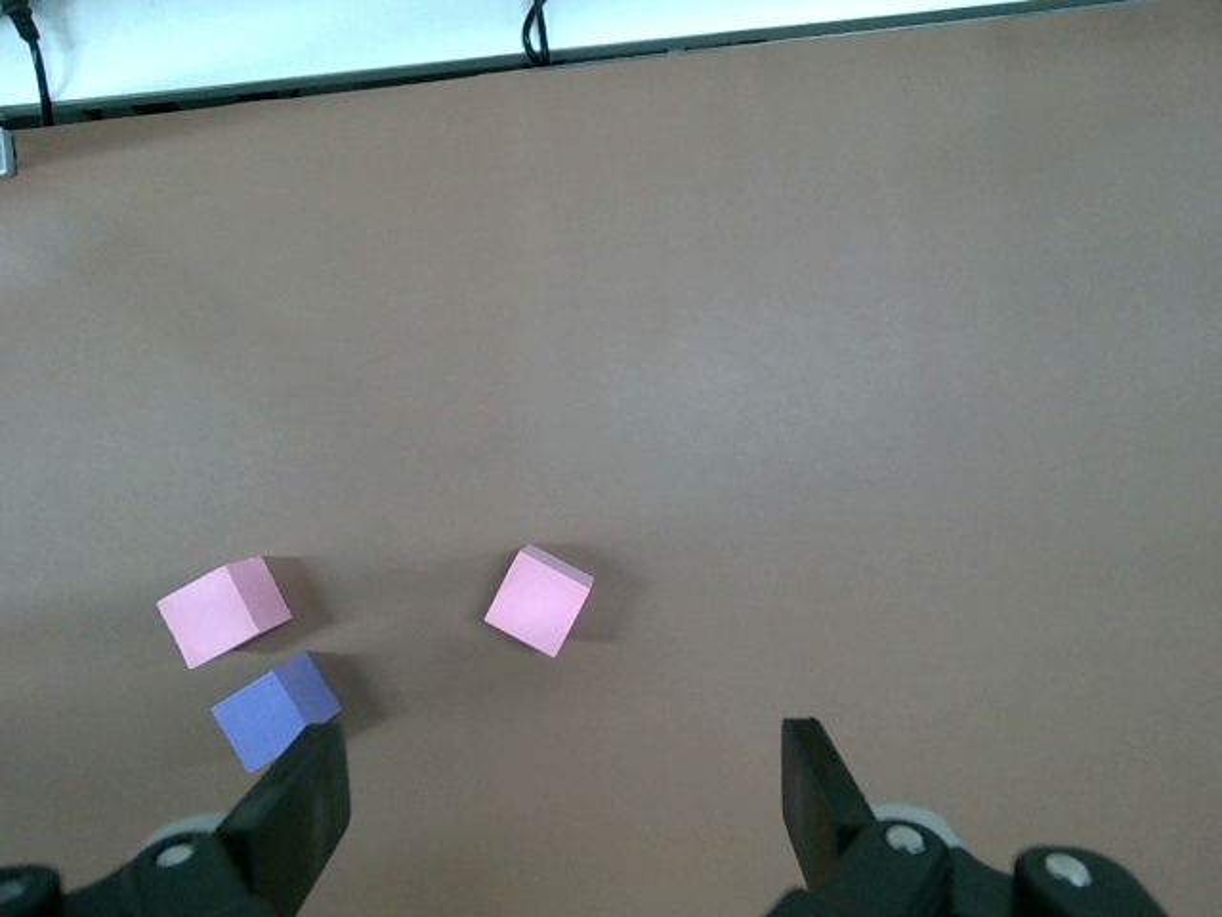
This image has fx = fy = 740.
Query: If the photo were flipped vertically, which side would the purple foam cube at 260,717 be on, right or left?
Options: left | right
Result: left
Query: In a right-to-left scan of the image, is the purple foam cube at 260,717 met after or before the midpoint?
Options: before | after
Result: after
